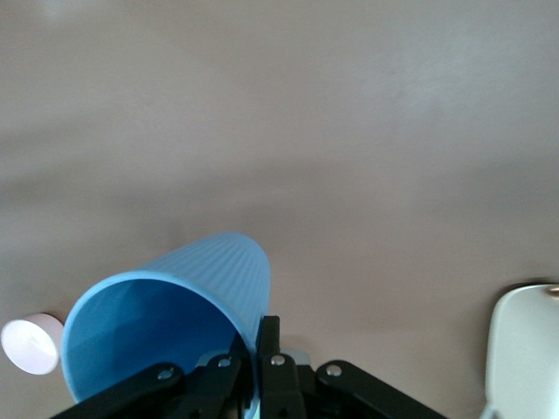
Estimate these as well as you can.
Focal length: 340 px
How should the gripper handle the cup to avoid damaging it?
It should grip the cup's wall gently, without squeezing hard enough to deform it.

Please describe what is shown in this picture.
A black gripper is positioned at a ribbed blue cup lying on a plain greyish-beige surface, with a round white object to its left and a pale, rounded object partly visible at the right edge.

From the camera, how far is the cup near [167, 314]? (in inches)
approx. 7.6 inches

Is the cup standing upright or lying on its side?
Lying on its side

